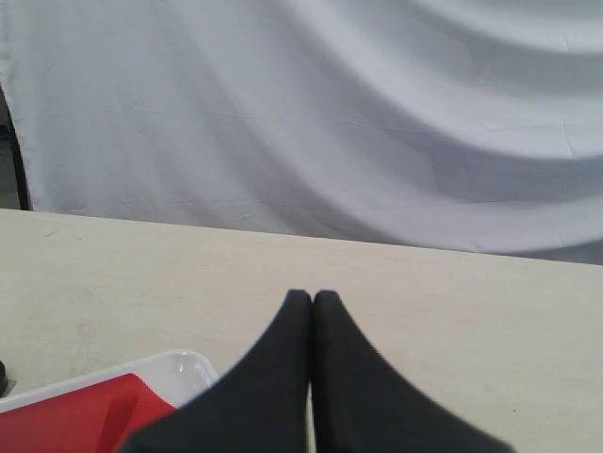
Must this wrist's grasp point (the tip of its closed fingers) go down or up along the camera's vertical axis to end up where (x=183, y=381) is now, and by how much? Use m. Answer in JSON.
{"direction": "down", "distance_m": 0.122}

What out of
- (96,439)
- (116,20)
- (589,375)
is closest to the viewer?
(96,439)

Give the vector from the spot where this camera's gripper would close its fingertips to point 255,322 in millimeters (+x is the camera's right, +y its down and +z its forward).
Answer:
(-51, 93, 393)

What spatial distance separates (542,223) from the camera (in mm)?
1241

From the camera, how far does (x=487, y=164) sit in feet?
3.848

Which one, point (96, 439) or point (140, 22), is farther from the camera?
point (140, 22)

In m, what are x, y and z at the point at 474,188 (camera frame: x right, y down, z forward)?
(0.446, -0.049, 1.195)

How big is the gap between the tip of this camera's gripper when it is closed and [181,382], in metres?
0.340

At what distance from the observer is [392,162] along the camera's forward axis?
1.156 metres

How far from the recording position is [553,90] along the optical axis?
1.125 meters

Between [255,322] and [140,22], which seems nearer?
[255,322]

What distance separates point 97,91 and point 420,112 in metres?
0.751

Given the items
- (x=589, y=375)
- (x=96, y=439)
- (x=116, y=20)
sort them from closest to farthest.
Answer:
(x=96, y=439)
(x=589, y=375)
(x=116, y=20)

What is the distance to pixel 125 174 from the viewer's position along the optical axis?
1.143 m

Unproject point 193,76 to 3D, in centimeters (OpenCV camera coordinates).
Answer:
(-24.2, -29.6, 105.9)

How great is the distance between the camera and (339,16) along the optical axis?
3.390 feet

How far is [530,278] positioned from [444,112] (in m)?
0.568

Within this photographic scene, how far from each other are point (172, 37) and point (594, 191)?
1.109m

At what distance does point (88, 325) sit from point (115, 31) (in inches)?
29.86

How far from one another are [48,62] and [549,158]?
120.9 cm

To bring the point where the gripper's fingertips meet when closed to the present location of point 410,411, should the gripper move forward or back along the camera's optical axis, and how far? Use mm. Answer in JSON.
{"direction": "back", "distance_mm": 55}

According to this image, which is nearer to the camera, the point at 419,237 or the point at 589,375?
the point at 589,375

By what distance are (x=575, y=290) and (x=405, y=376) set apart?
1.093ft

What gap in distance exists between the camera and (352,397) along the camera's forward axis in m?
0.069

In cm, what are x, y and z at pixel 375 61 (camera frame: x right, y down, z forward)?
(17.3, -33.5, 107.2)

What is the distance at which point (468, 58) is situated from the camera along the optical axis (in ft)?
3.564

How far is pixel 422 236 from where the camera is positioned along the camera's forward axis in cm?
123.6
